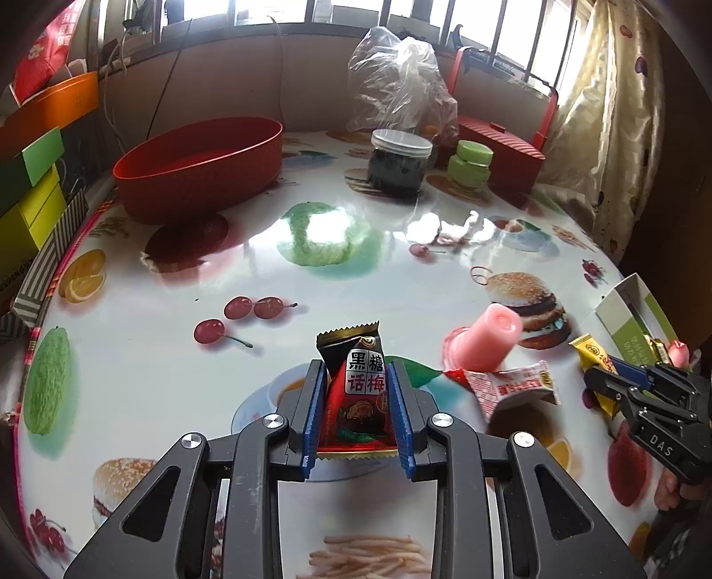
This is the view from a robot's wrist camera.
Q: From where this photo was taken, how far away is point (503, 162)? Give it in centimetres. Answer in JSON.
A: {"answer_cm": 35.3}
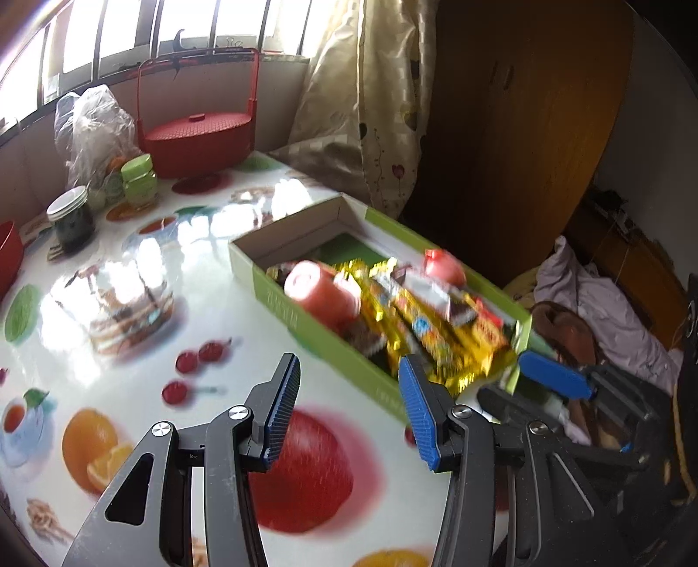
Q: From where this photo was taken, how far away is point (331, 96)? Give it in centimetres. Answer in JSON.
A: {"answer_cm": 60.4}
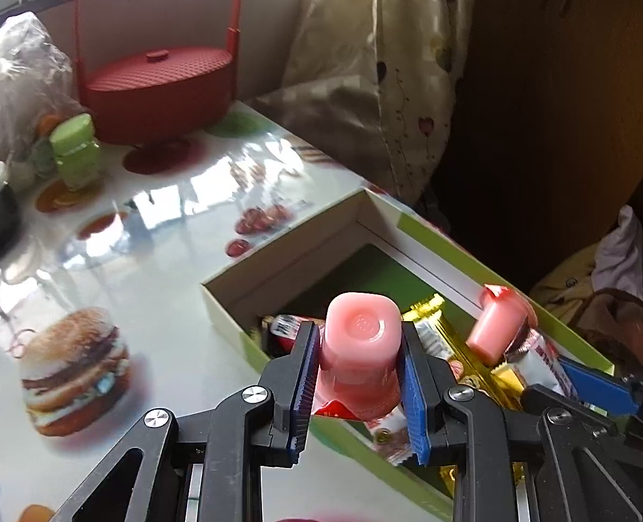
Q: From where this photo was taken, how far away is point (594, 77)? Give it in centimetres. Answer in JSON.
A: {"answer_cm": 48.3}
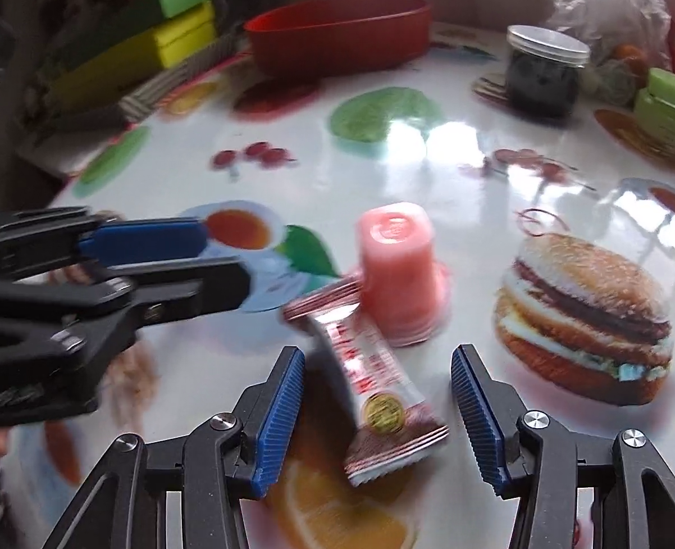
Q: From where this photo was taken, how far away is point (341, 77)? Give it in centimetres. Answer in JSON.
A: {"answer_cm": 29.1}
